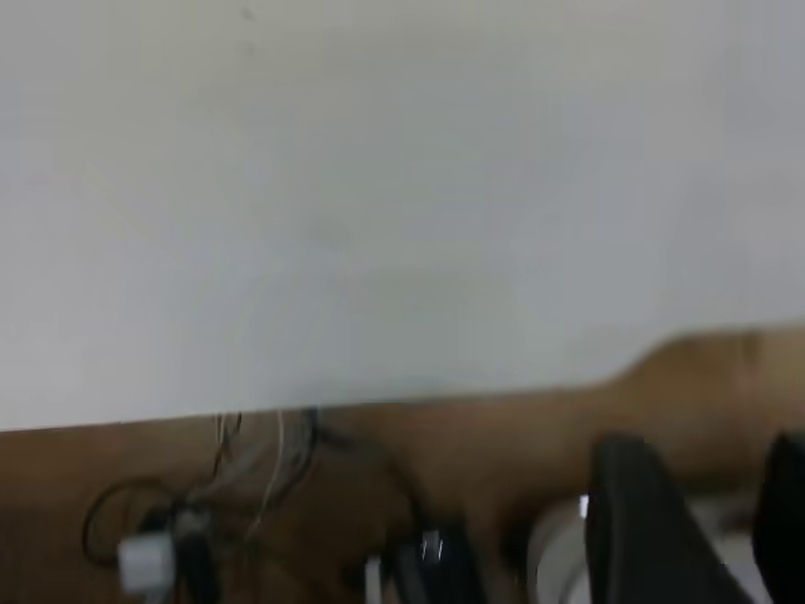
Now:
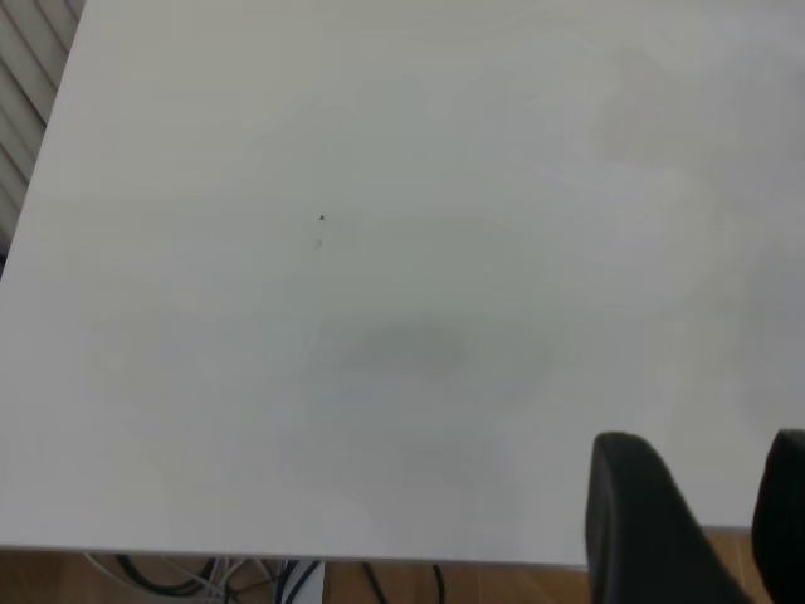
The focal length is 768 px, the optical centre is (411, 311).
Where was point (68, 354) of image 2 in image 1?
[6, 221]
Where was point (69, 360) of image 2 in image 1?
[10, 228]
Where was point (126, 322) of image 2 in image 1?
[59, 177]
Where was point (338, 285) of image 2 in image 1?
[287, 102]
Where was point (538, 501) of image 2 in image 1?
[529, 321]
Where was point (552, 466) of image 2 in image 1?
[541, 283]
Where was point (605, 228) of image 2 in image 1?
out of view
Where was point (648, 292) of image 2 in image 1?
[641, 67]
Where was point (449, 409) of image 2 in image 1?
[428, 235]
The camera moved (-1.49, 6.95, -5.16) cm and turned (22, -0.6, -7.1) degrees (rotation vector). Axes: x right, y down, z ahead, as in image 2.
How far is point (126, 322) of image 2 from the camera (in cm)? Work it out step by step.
Same point in image 1: (59, 177)
Lens distortion: small
With the camera's turn undone = (59, 177) rotated by (-22, 0.6, 7.1) degrees = (71, 433)
Parallax in y = 433 − 322 = 111 px
Pixels from centre = 433 − 311 = 122 px
Depth = (focal length × move down − pixels from centre × move ahead) ÷ parallax = (768 × 6.95 − 122 × (-5.16)) ÷ 111 = (5337.6 − (-629.52)) ÷ 111 = 5967.12 ÷ 111 = 53.8 cm
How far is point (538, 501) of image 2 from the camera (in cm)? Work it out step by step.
Same point in image 1: (529, 321)
Lens distortion: small
With the camera's turn undone = (529, 321) rotated by (-22, 0.6, 7.1) degrees = (526, 650)
Parallax in y = 650 − 501 = 149 px
Pixels from centre = 650 − 311 = 339 px
Depth = (focal length × move down − pixels from centre × move ahead) ÷ parallax = (768 × 6.95 − 339 × (-5.16)) ÷ 149 = (5337.6 − (-1749.24)) ÷ 149 = 7086.84 ÷ 149 = 47.6 cm
